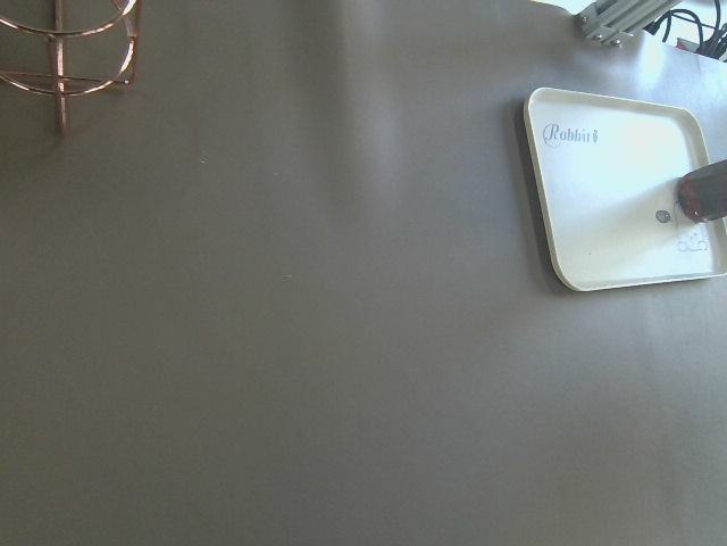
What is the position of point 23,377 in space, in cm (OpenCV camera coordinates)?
(-20.5, 6.1, 31.7)

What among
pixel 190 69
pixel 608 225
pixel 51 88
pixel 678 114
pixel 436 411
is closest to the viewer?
pixel 51 88

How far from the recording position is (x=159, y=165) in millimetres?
378

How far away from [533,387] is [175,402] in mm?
314

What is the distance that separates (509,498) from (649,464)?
18.5 cm

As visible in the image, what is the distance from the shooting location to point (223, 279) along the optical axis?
382 millimetres

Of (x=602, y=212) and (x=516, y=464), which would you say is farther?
(x=602, y=212)

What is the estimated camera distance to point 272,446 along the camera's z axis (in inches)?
14.72

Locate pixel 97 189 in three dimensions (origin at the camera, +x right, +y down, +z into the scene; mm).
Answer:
(-180, -59, 357)

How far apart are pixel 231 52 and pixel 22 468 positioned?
0.326 metres

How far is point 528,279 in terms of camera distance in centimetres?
51.4

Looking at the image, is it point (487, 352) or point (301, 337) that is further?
point (487, 352)

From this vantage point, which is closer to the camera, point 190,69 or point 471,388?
point 190,69

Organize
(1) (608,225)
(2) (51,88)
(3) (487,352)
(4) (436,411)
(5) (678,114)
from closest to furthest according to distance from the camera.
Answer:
(2) (51,88) → (4) (436,411) → (3) (487,352) → (1) (608,225) → (5) (678,114)

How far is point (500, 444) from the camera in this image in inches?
18.13

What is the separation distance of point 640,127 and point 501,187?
252mm

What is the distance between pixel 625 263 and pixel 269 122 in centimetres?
41.0

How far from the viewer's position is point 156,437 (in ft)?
1.123

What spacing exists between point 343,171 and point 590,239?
0.944ft

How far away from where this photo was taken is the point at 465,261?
1.588 ft

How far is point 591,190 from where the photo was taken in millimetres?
580

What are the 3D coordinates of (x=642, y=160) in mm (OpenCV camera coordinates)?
(333, -138, 632)

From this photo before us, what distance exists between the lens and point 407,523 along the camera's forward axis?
0.408m
